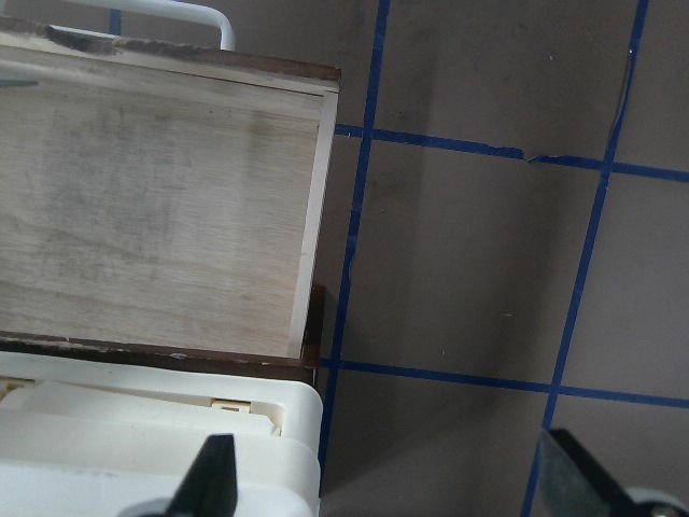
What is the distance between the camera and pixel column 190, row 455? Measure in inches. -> 9.0
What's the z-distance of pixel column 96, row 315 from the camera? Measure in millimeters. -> 381
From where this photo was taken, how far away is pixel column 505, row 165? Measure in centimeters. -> 48.5
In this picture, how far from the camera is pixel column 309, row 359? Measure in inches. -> 12.5
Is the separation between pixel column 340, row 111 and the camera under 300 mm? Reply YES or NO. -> NO
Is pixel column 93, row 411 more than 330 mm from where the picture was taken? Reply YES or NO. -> NO
